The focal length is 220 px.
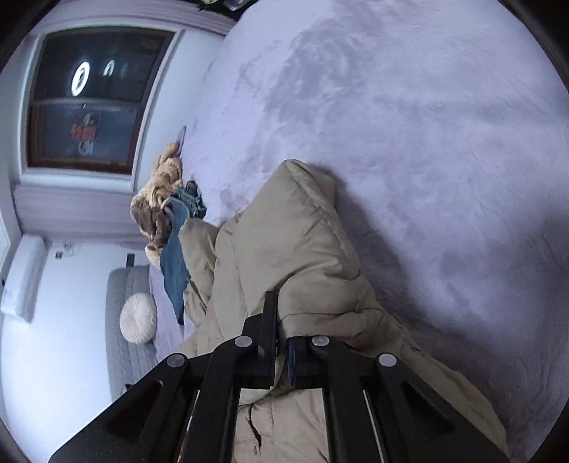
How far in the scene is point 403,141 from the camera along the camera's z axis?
121mm

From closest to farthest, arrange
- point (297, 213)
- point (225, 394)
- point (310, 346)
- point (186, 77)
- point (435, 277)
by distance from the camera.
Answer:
point (225, 394) < point (310, 346) < point (435, 277) < point (297, 213) < point (186, 77)

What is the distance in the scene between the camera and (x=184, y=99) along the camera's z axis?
1271 mm

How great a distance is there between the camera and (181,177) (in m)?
0.933

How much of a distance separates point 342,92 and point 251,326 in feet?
0.674

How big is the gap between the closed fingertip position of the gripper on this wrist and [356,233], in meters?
0.077

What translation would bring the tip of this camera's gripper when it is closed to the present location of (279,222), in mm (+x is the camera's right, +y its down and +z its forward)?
(0, -52, 26)

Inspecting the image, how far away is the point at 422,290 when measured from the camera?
11.0cm

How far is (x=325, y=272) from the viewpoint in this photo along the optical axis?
4.42 inches

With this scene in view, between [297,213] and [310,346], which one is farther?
[297,213]

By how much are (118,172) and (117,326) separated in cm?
134.6

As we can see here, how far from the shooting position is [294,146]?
221 mm

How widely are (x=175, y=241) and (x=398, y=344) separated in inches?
27.65

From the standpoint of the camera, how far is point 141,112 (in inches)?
51.08

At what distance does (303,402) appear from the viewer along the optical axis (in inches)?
5.70

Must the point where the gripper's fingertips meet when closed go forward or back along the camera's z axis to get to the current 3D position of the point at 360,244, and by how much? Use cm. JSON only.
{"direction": "forward", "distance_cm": 2.3}

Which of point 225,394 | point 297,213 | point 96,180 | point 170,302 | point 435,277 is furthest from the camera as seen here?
point 96,180

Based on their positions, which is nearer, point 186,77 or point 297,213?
point 297,213

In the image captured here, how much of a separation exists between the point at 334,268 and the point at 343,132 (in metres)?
0.125

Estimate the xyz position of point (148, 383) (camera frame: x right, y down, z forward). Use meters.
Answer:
(-0.044, 0.047, 0.054)

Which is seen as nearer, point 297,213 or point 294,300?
point 294,300

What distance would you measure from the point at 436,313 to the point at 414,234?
0.165 feet

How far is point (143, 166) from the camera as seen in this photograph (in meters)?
1.559

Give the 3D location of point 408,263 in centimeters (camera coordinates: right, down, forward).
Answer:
(8.1, 1.2, 12.0)

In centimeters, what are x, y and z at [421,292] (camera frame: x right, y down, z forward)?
(8.7, 2.9, 11.1)

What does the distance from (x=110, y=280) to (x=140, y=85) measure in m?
1.649

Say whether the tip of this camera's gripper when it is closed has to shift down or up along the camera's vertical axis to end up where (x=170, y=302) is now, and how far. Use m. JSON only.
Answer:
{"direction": "down", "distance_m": 0.203}
